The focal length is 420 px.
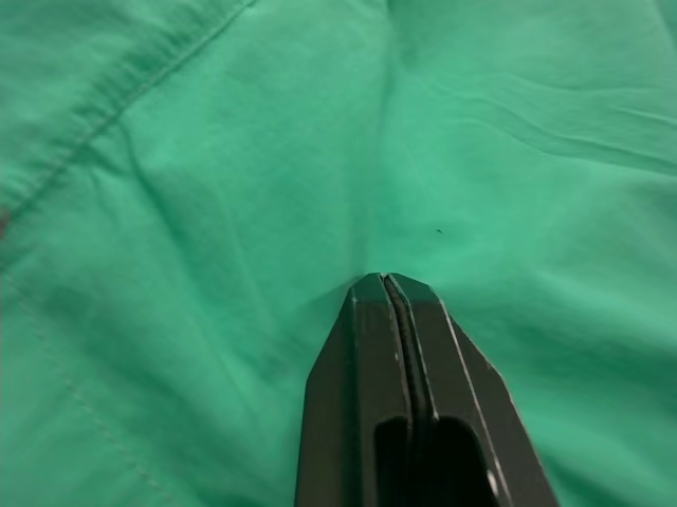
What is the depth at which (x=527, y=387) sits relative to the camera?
90mm

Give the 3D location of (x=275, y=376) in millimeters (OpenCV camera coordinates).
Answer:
(-12, 25, 83)

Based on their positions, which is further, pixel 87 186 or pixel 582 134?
pixel 582 134

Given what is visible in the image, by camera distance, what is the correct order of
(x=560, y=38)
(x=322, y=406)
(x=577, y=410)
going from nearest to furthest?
(x=322, y=406), (x=577, y=410), (x=560, y=38)

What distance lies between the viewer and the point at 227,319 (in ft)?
0.275

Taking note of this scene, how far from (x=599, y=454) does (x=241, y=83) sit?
0.356ft

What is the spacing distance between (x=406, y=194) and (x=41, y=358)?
0.083 meters

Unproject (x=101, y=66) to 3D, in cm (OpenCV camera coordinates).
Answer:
(-4.7, -3.7, 8.2)

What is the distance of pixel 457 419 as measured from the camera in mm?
57

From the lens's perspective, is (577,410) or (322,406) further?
(577,410)

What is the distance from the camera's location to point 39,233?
0.251ft

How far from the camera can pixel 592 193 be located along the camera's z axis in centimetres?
10.4

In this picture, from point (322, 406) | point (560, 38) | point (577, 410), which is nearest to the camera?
point (322, 406)

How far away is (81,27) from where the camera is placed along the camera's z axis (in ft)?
0.269

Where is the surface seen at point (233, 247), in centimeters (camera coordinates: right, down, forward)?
(-2.2, -0.1, 8.7)

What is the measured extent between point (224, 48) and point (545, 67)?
0.293 ft

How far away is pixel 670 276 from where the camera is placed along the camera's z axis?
0.320 feet

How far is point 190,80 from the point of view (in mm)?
88

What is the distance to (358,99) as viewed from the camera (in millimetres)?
100

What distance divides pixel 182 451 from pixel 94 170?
5.6cm

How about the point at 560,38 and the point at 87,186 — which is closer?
the point at 87,186

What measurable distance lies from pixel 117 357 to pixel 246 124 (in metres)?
0.054

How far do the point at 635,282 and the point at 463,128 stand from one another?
0.184 ft
